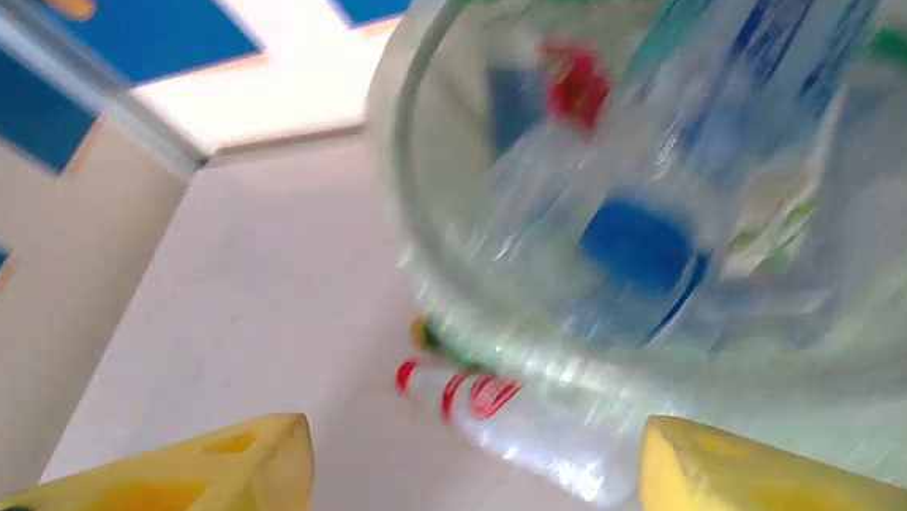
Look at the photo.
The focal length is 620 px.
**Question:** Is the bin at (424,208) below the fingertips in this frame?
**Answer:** No

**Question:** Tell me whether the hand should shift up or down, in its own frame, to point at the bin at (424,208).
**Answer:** Down

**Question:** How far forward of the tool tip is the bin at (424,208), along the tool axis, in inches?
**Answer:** 5.5 in

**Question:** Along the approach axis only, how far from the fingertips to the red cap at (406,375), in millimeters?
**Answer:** 323 mm

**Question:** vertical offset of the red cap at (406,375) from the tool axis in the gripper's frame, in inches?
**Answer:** 10.4 in down

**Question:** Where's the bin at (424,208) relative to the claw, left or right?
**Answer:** Left

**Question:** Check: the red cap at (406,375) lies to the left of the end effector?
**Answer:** Yes

